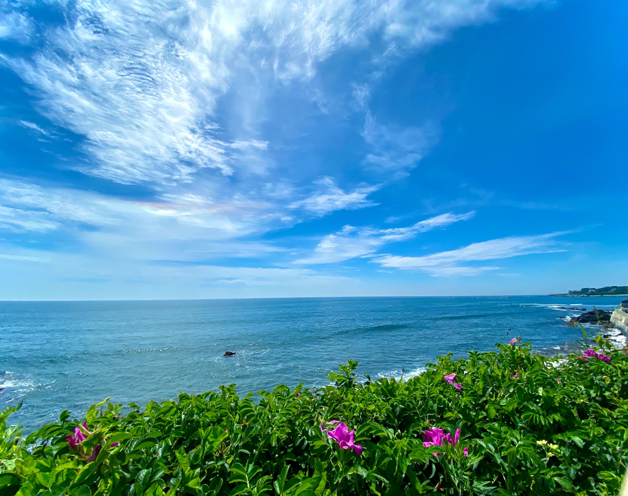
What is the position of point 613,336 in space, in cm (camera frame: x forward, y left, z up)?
(2869, -3093, -911)

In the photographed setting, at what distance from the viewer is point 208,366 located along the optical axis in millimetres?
25156

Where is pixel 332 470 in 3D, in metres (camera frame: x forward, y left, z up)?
(1.51, -0.10, -1.21)

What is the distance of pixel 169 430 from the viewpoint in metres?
1.89

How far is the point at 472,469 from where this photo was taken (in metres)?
1.56

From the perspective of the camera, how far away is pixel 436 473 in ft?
5.40

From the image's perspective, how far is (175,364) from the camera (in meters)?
26.0

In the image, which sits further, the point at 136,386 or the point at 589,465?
the point at 136,386

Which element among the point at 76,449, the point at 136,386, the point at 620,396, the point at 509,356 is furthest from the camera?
the point at 136,386

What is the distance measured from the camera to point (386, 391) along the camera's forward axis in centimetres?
243

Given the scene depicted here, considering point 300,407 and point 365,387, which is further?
point 365,387

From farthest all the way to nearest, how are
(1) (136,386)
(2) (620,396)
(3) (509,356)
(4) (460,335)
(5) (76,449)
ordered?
(4) (460,335), (1) (136,386), (3) (509,356), (2) (620,396), (5) (76,449)

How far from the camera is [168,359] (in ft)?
92.7

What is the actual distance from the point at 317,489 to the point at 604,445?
5.50 feet

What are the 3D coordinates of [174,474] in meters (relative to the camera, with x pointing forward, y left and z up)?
(1.37, 0.69, -1.12)

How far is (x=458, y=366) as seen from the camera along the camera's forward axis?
331cm

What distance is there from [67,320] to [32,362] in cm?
5839

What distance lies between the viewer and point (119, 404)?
1.71 meters

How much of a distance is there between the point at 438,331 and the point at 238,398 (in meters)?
45.0

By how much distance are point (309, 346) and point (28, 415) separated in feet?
75.9

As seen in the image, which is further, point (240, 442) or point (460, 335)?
point (460, 335)

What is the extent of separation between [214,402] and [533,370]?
113 inches

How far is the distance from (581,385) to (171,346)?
40.1 m
